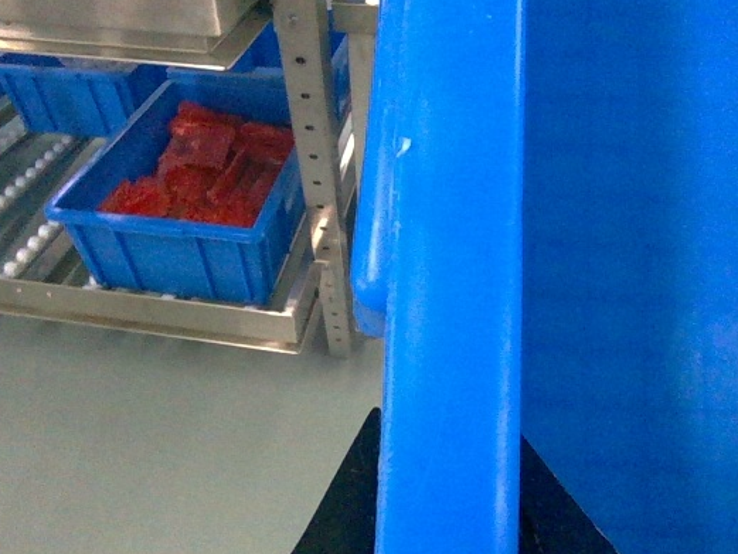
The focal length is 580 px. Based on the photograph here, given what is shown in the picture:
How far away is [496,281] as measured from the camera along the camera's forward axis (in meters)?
0.065

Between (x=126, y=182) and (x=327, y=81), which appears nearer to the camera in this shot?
(x=327, y=81)

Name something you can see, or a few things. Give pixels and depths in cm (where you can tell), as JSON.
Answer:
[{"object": "smaller blue bin", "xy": [182, 238], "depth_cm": 90.0}, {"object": "grey floor", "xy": [97, 459]}]

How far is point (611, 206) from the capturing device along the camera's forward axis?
0.227 metres

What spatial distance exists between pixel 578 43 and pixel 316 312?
900 mm

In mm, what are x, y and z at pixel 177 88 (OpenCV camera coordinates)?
(-406, -401, 1238)

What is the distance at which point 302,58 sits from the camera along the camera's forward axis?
2.397 feet

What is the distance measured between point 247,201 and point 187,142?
8.99 inches

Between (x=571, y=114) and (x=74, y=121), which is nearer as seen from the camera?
(x=571, y=114)

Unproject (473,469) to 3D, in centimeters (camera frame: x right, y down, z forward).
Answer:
(1.2, 2.1, 6.2)

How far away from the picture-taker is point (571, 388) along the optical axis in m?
0.208

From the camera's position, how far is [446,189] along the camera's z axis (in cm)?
6.9

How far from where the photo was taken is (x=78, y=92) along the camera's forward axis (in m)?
1.329

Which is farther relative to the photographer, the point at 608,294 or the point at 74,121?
the point at 74,121

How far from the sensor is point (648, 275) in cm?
22.0

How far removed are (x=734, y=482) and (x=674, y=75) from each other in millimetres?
163

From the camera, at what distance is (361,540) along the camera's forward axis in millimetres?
68
